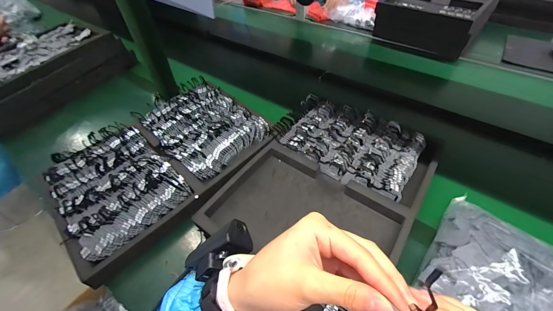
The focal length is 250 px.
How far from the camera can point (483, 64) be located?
0.801m

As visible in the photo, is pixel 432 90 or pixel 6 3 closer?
pixel 432 90

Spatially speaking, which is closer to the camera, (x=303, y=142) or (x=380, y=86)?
(x=303, y=142)

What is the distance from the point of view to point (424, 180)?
18.09 inches

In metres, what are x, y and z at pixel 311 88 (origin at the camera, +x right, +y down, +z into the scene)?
(0.162, -0.315, 1.177)

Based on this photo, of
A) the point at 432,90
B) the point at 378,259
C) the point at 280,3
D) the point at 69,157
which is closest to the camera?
the point at 378,259

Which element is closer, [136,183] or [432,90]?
[136,183]

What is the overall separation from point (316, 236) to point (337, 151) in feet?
1.166

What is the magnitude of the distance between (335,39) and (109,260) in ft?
3.476

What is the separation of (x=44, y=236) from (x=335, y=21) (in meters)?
1.556

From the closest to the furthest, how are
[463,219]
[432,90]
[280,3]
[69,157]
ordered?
[463,219] < [69,157] < [432,90] < [280,3]

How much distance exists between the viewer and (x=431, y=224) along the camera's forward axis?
434 millimetres

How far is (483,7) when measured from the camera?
78.4 centimetres

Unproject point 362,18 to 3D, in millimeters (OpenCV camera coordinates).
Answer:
(327, -523, 962)

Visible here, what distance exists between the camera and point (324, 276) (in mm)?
167

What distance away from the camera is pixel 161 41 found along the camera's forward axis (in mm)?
640

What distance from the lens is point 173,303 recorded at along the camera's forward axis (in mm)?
247

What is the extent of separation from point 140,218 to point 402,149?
506 mm

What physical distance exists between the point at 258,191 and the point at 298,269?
1.036ft

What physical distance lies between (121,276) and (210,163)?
9.36 inches

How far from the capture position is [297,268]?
17.2 cm

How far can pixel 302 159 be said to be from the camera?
0.502 m

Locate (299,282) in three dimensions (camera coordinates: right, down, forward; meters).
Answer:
(0.015, 0.084, 0.167)
